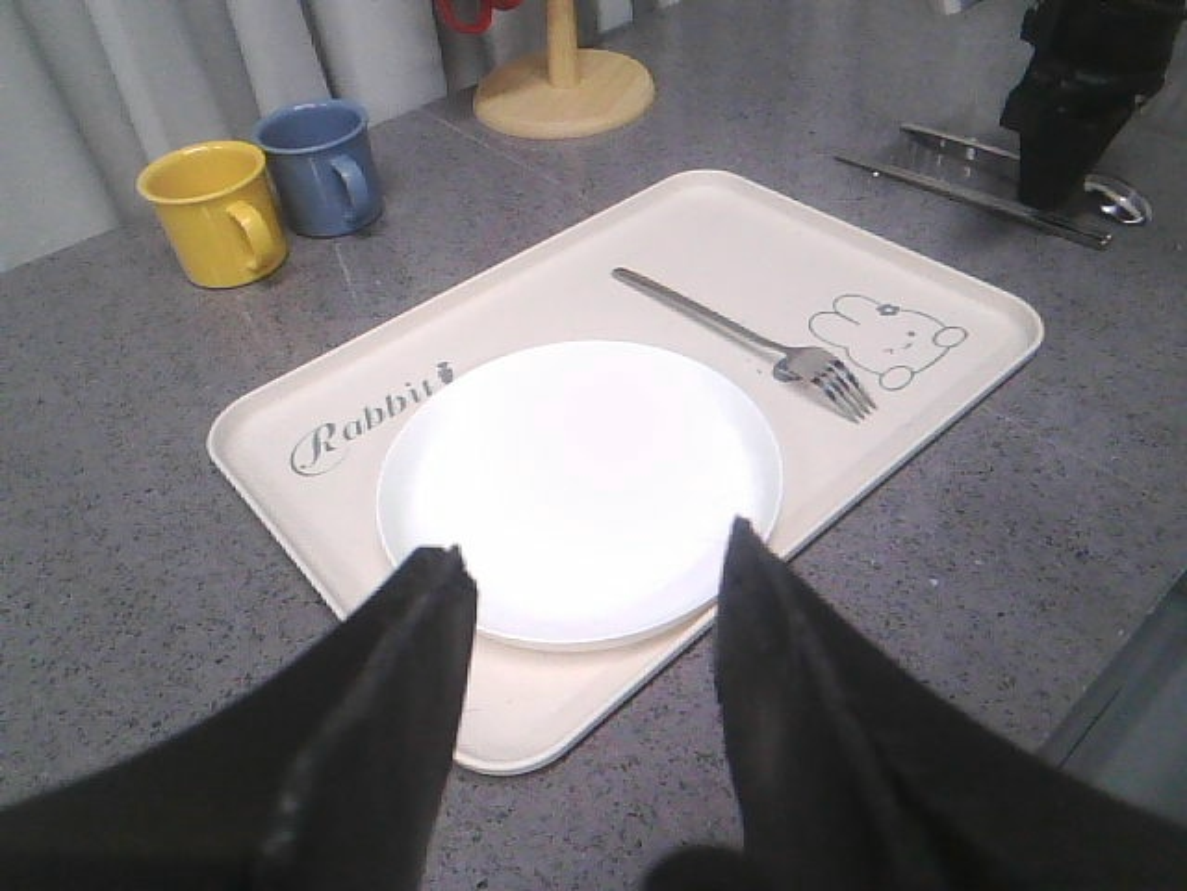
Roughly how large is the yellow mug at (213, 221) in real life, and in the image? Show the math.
True span ≈ 9.2 cm
Edge pixels: (194, 146), (230, 286)
Span in the image = √((230 - 194)² + (286 - 146)²) = 145 px
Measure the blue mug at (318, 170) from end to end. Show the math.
True span ≈ 9.2 cm
Edge pixels: (305, 102), (331, 235)
Span in the image = √((331 - 305)² + (235 - 102)²) = 136 px
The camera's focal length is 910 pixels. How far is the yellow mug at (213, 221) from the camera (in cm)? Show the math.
Distance = focal length × true span / span in the image = 910 × 9.2 / 145 = 57.7 cm
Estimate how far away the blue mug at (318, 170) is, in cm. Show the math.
Distance = focal length × true span / span in the image = 910 × 9.2 / 136 = 61.6 cm
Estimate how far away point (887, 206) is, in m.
0.60
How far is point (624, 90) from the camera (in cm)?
73.6
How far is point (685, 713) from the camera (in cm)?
34.4
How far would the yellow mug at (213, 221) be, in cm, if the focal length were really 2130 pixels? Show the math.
Distance = focal length × true span / span in the image = 2130 × 9.2 / 145 = 135.1 cm
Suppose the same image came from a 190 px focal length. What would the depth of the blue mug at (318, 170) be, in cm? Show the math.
Distance = focal length × true span / span in the image = 190 × 9.2 / 136 = 12.9 cm
